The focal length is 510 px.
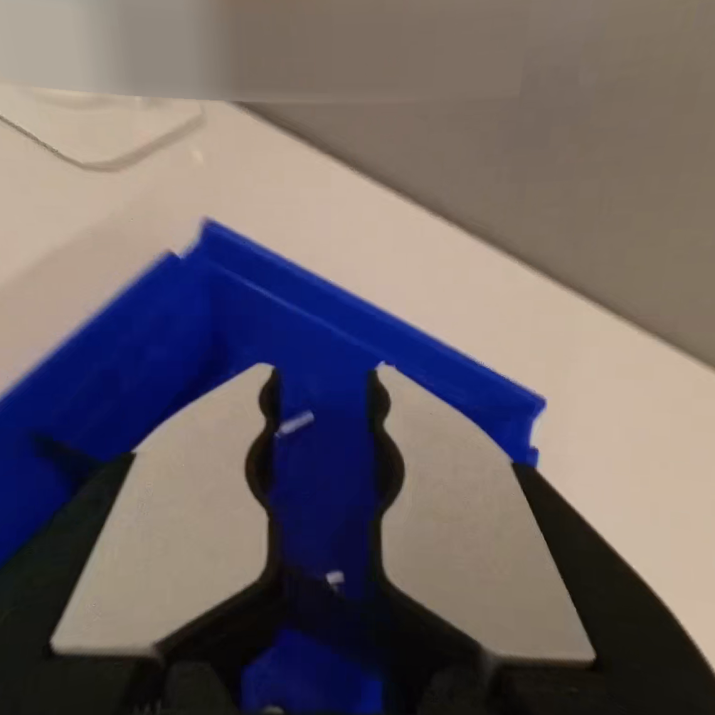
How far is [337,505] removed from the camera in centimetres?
30.6

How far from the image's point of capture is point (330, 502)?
12.03 inches

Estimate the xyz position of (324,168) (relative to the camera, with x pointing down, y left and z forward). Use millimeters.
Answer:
(-190, 36, 533)

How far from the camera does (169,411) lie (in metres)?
0.310

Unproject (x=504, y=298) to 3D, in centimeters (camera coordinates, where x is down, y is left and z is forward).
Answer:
(-5.4, -13.7, 49.8)

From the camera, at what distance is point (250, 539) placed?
0.072m

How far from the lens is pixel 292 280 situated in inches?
11.13

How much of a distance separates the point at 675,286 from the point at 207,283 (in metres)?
0.436

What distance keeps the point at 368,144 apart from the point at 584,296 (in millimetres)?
267

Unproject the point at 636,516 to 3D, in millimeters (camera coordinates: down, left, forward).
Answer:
(120, -207, 384)

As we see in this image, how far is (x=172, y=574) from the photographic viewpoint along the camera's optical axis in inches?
2.58

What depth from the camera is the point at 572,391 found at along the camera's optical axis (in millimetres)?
448

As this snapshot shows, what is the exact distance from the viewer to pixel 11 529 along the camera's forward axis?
0.691 feet

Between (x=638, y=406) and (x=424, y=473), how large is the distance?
1.458 ft

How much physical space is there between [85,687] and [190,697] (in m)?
0.012

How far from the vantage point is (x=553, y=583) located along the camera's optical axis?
69mm
